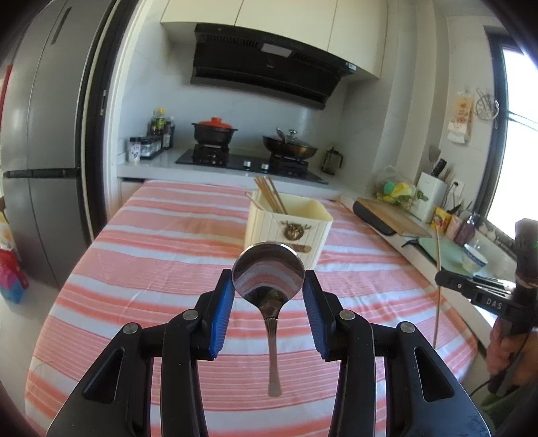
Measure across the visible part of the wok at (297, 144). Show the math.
Real size ≈ 29.9 cm
Edges: (262, 136), (317, 149)
Size in the image = √((317 - 262)² + (149 - 136)²) = 57 px
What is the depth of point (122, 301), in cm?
25.1
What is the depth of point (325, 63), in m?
0.871
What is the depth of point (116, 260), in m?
0.321
